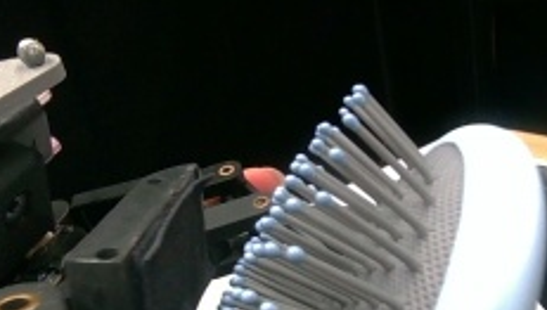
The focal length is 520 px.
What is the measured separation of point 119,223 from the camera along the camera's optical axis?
0.277 feet

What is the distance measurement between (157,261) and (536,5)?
148.8 centimetres

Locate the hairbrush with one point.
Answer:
(436, 294)

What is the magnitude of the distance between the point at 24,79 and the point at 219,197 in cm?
6.4

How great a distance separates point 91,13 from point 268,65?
402mm

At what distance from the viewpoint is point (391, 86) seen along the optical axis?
148.2 centimetres

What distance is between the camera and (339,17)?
4.410ft

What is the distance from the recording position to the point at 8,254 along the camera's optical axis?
136 millimetres

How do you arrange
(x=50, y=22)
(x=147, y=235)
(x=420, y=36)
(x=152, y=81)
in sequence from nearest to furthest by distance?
(x=147, y=235) → (x=50, y=22) → (x=152, y=81) → (x=420, y=36)

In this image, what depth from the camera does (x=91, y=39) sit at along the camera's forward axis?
3.575 feet

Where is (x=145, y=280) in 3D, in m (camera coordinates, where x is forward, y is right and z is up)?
(0.075, -0.018, -0.018)

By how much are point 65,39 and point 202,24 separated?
10.98 inches

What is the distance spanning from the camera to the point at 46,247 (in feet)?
0.48

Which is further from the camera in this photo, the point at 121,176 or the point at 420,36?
the point at 420,36

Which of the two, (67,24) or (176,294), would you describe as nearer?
(176,294)

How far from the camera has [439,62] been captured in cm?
154.1

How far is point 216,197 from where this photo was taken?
163 millimetres

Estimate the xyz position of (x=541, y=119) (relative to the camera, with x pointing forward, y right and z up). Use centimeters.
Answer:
(141.8, 76.9, 10.3)
